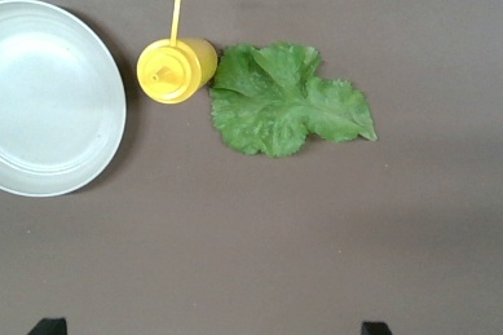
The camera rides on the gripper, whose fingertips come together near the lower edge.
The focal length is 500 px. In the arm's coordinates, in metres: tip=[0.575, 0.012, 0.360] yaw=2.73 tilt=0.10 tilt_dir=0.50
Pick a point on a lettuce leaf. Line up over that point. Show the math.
Lettuce leaf: pixel (269, 100)
Going straight down, the gripper lands at: (259, 141)
Offset right in the picture ≈ 0.010 m
Offset up in the picture ≈ 0.042 m
Picture right, in the arm's axes = (cos(yaw), sin(yaw)) = (cos(2.73), sin(2.73)) = (-0.916, 0.400)
Picture up, in the arm's axes = (-sin(yaw), cos(yaw)) = (-0.400, -0.916)
Move = offset right × picture right + offset up × picture up = 0.010 × (-0.916, 0.400) + 0.042 × (-0.400, -0.916) = (-0.026, -0.034) m
Target = tip + move = (0.575, 0.012) + (-0.026, -0.034) = (0.549, -0.022) m
Distance to move = √((-0.026)² + (-0.034)²) = 0.043 m
Lined up to begin with (within 0.02 m)? 0.043 ≥ 0.02, so no
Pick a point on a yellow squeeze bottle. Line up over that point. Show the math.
Yellow squeeze bottle: pixel (175, 65)
Going straight down, the gripper lands at: (259, 141)
Offset right in the picture ≈ -0.053 m
Offset up in the picture ≈ 0.082 m
Picture right, in the arm's axes = (cos(yaw), sin(yaw)) = (cos(2.73), sin(2.73)) = (-0.916, 0.400)
Picture up, in the arm's axes = (-sin(yaw), cos(yaw)) = (-0.400, -0.916)
Move = offset right × picture right + offset up × picture up = -0.053 × (-0.916, 0.400) + 0.082 × (-0.400, -0.916) = (0.016, -0.096) m
Target = tip + move = (0.575, 0.012) + (0.016, -0.096) = (0.591, -0.084) m
Distance to move = √(0.016² + (-0.096)²) = 0.097 m
Lined up to begin with (within 0.02 m)? 0.097 ≥ 0.02, so no
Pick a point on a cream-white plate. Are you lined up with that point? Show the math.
Cream-white plate: pixel (29, 91)
Going straight down, the gripper lands at: (259, 141)
Offset right in the picture ≈ -0.237 m
Offset up in the picture ≈ 0.053 m
Picture right, in the arm's axes = (cos(yaw), sin(yaw)) = (cos(2.73), sin(2.73)) = (-0.916, 0.400)
Picture up, in the arm's axes = (-sin(yaw), cos(yaw)) = (-0.400, -0.916)
Move = offset right × picture right + offset up × picture up = -0.237 × (-0.916, 0.400) + 0.053 × (-0.400, -0.916) = (0.196, -0.143) m
Target = tip + move = (0.575, 0.012) + (0.196, -0.143) = (0.771, -0.131) m
Distance to move = √(0.196² + (-0.143)²) = 0.243 m
Lined up (within 0.02 m)? 0.243 ≥ 0.02, so no
